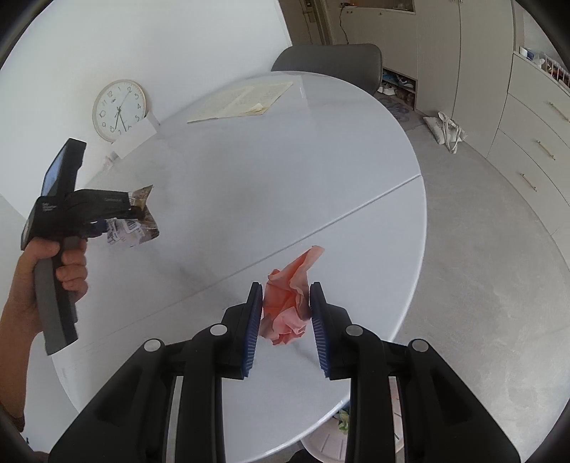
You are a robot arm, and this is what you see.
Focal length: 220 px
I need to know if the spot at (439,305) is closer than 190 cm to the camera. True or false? true
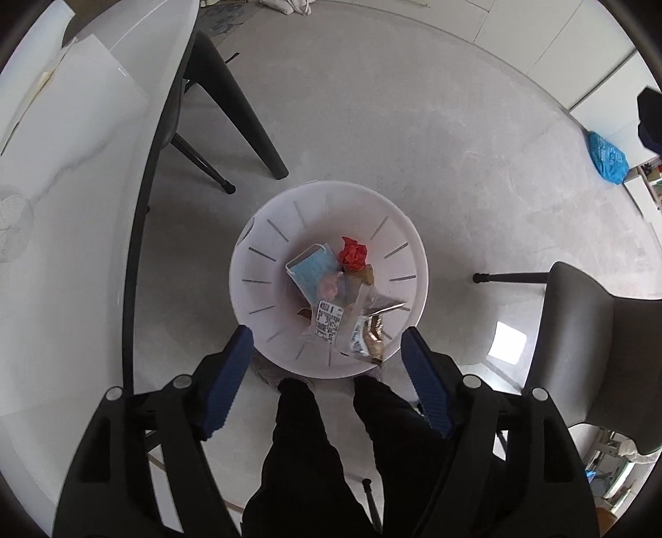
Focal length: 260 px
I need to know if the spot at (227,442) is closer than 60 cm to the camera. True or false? false
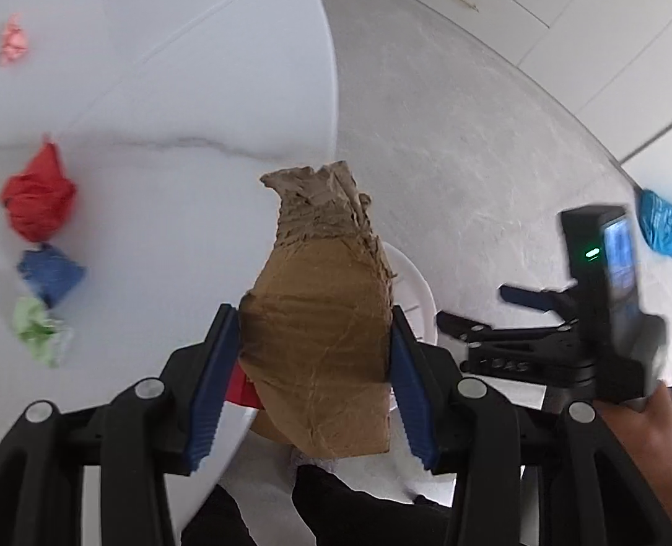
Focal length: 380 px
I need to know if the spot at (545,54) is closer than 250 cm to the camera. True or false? true
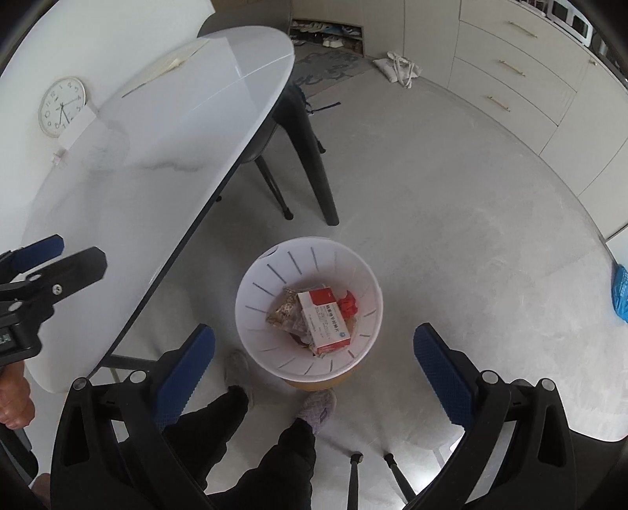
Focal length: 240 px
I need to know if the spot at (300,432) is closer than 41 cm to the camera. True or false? false
